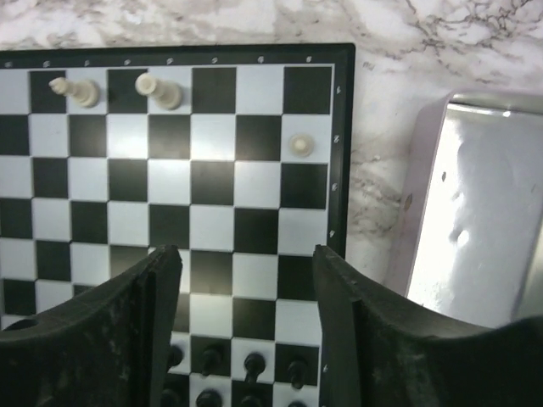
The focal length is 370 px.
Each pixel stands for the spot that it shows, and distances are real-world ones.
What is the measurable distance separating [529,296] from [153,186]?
0.893 ft

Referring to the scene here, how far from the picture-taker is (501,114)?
24.7 centimetres

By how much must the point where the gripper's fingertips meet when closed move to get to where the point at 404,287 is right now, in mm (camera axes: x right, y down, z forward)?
(90, 30, 73)

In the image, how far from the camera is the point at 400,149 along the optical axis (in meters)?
0.26

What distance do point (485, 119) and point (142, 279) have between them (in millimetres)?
244

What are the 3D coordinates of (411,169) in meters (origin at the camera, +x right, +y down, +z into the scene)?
(0.092, -0.023, 0.247)

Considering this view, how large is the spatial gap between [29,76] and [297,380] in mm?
296

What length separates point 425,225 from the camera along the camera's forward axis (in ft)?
0.85

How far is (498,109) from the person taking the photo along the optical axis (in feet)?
0.81

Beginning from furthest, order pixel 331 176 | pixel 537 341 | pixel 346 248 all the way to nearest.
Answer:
pixel 346 248, pixel 331 176, pixel 537 341

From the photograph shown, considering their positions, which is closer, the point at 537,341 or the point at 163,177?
the point at 537,341

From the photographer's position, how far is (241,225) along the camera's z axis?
0.26 metres

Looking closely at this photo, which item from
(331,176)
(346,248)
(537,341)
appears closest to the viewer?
(537,341)

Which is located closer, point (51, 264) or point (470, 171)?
point (470, 171)

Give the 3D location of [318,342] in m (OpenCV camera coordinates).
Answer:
(0.033, 0.098, 0.261)

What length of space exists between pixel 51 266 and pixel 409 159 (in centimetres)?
27.8

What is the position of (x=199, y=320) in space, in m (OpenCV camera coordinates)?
(-0.053, 0.086, 0.269)

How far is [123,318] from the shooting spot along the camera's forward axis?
0.08m

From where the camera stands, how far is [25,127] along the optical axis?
0.27 m

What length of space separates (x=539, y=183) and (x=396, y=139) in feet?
0.32

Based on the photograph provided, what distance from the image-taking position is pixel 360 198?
0.27 meters

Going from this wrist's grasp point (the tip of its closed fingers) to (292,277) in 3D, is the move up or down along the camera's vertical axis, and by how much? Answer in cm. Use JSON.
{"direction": "down", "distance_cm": 3.2}

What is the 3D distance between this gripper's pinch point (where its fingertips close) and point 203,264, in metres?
0.12

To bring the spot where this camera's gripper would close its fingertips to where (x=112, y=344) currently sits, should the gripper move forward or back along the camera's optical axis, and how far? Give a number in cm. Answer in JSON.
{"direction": "back", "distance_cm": 7.1}

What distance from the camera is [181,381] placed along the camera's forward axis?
275 mm

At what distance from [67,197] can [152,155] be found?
0.07 meters
